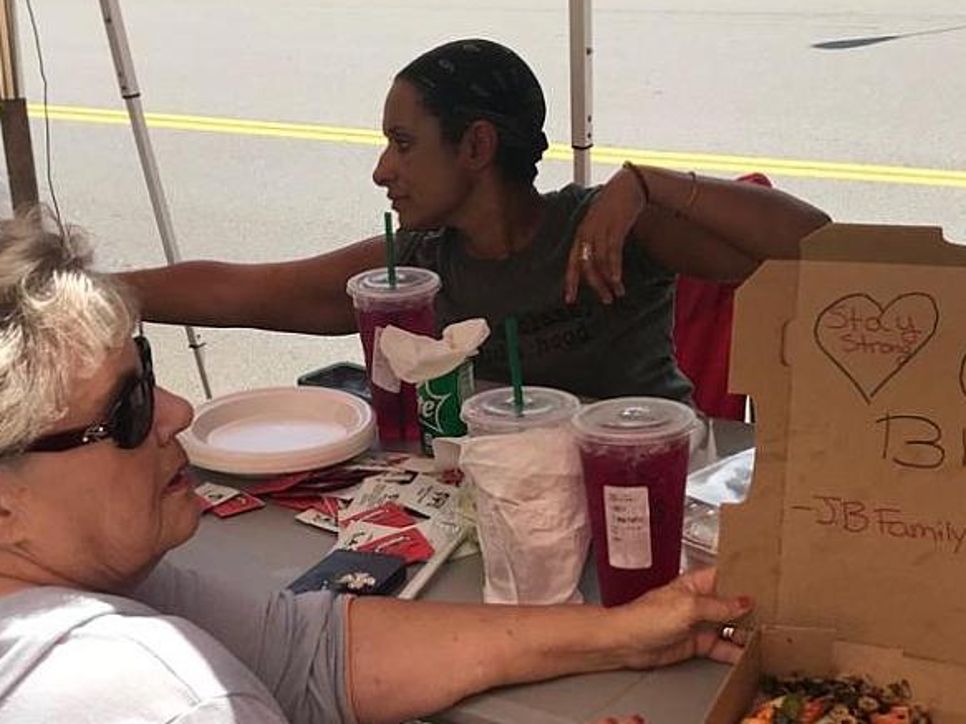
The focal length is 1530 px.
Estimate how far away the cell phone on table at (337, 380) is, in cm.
262.1
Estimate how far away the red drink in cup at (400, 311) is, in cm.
236.5
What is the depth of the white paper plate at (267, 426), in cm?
232.6
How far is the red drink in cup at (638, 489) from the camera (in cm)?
172.3
